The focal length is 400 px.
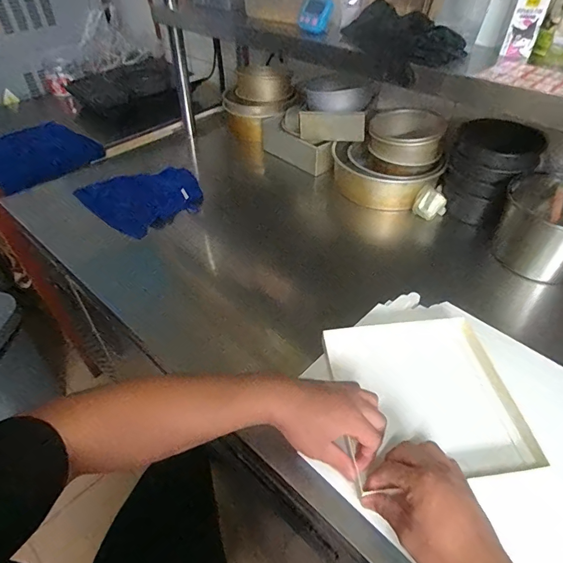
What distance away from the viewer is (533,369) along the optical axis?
0.56 meters

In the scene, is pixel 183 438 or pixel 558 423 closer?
pixel 183 438

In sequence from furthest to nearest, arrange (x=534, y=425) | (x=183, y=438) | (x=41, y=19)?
(x=41, y=19), (x=534, y=425), (x=183, y=438)

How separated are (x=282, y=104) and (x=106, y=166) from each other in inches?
20.83

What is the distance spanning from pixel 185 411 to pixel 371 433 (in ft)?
0.69

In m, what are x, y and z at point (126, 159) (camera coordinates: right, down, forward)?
(-0.457, -0.359, 1.177)

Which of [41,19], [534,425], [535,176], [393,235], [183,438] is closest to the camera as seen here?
[183,438]

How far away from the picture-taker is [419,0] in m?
0.74

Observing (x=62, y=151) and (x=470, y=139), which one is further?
(x=62, y=151)

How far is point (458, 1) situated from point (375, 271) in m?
0.59

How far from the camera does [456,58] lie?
635 millimetres

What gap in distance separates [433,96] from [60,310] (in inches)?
50.87

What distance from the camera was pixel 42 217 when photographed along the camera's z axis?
1.11m

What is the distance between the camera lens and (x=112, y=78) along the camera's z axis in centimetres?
136.1

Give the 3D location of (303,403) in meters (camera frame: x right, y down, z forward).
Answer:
(0.025, 0.134, 0.438)

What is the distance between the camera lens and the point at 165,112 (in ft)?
4.32

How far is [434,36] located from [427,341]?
488mm

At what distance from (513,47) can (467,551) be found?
0.71m

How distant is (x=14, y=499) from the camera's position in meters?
0.36

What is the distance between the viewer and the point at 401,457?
0.44m

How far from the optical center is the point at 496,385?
0.54 m

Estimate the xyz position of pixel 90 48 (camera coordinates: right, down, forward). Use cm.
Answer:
(-67.4, -82.3, 140.6)

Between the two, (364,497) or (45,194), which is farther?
(45,194)
